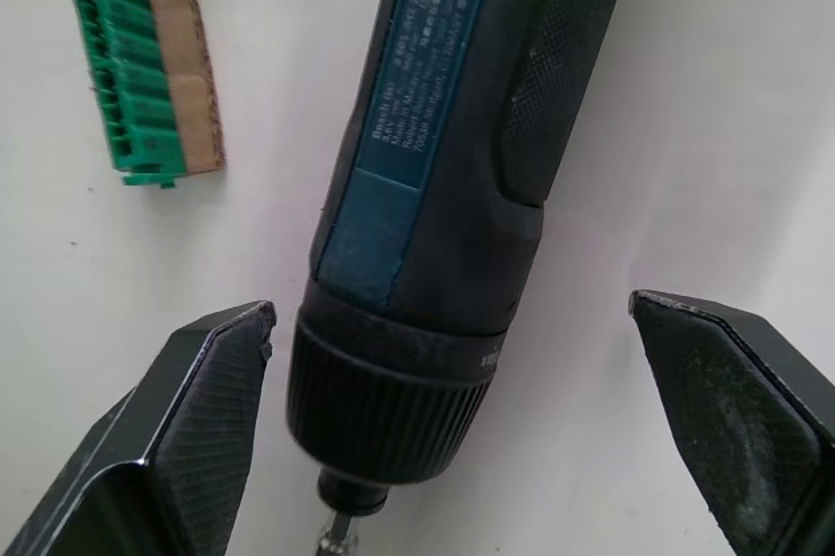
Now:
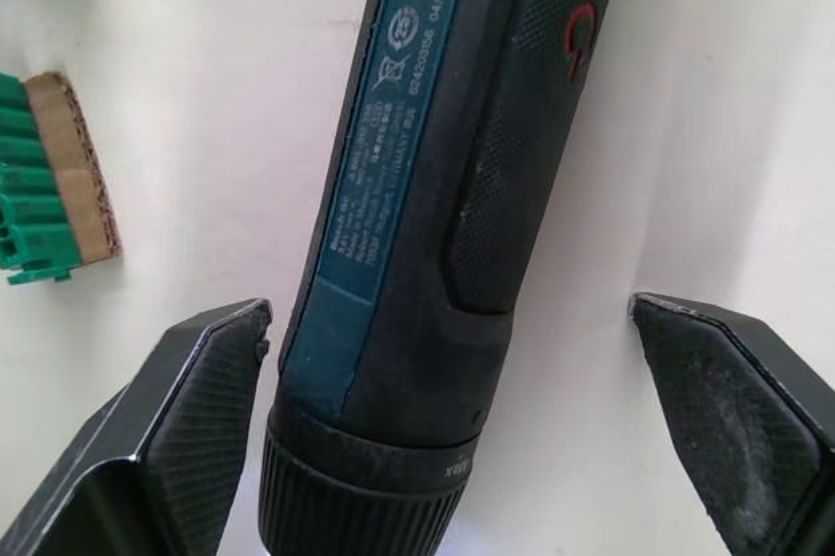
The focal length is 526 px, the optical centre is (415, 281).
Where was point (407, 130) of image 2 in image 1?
moved
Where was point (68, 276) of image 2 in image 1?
[173, 185]
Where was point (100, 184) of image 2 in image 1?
[212, 94]
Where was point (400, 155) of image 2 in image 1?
moved
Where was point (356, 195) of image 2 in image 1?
moved
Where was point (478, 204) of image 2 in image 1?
moved
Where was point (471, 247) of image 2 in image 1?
moved
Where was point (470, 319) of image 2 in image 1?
moved
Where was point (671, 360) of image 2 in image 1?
on the gripper
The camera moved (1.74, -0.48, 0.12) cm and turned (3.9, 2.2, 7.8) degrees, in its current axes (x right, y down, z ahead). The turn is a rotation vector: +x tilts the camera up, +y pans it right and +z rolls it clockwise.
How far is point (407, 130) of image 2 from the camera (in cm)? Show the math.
In image 1: it moved, so can't triangulate
Depth by eye ~ 7.3 cm
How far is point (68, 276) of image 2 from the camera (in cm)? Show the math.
In image 1: (173, 185)
Lens distortion: small
Without the rotation = (173, 185) rotated by (-3.9, -2.2, -7.8) degrees = (142, 255)
Parallax in x = 142 - 68 = 74 px
Pixels from centre = 142 - 415 = -273 px
Depth = (focal length * move right - pixels from centre * move ahead) / parallax = (526 * 1.74 - (-273) * 0.12) / 74 = (915.24 - (-32.76)) / 74 = 948 / 74 = 12.8 cm
